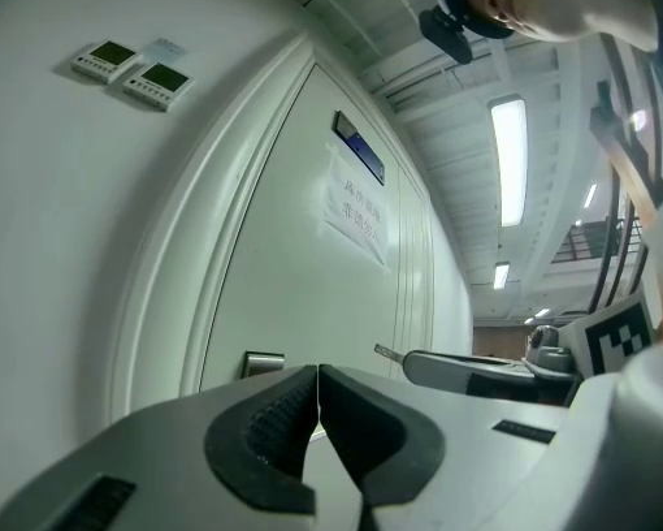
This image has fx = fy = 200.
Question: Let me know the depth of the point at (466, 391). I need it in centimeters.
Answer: 10.9

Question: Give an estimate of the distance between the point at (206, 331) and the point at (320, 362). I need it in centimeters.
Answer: 23.4

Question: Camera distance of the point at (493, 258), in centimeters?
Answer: 256.7

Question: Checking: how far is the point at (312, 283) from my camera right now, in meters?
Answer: 0.379

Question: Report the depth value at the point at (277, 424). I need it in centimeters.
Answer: 6.4

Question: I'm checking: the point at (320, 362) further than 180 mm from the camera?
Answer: yep

